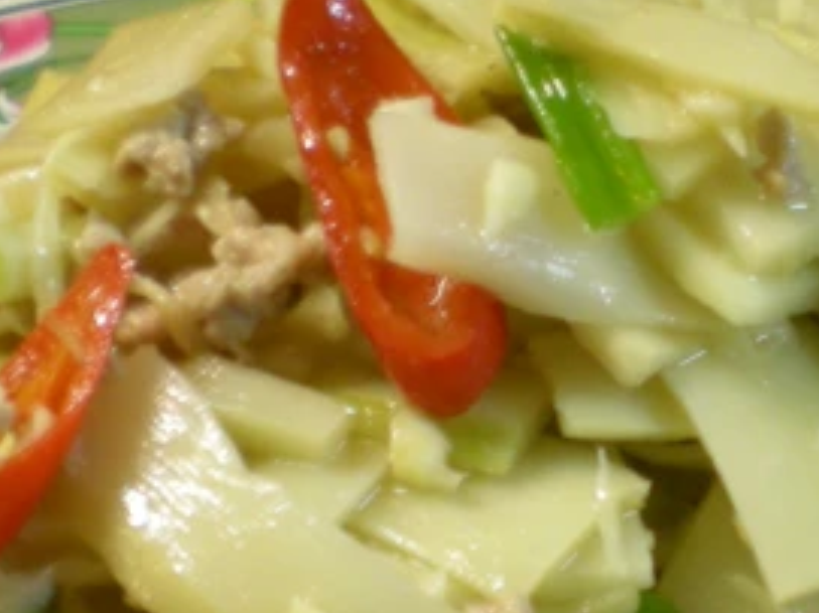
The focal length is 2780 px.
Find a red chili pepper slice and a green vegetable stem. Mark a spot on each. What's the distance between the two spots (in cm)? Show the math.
Red chili pepper slice: pixel (355, 206), depth: about 30.5 cm
Green vegetable stem: pixel (581, 134), depth: about 30.0 cm
Gap across the image: about 2.6 cm
Depth gap = 30.5 - 30.0 = 0.5 cm
Total distance = sqrt(gap across the image^2 + depth gap^2) = sqrt(2.6^2 + 0.5^2) = 2.6 cm
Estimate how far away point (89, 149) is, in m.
0.317
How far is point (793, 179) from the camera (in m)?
0.303
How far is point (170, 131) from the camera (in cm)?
31.7
